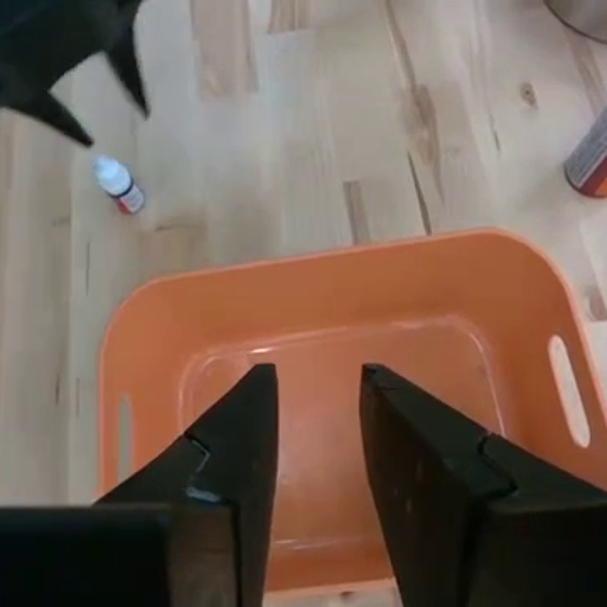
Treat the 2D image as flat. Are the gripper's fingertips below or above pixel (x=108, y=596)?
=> Above.
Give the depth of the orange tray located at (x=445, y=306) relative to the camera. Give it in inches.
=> 11.6 inches.
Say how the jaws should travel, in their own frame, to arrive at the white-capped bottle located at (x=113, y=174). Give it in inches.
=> Left by 4.2 inches / up by 0.5 inches / forward by 9.1 inches.
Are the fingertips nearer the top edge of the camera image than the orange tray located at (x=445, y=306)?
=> No.
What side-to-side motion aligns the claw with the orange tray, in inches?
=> Right by 3.1 inches.
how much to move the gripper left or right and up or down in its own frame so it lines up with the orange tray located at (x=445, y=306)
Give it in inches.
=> Right by 3.1 inches / down by 2.0 inches.
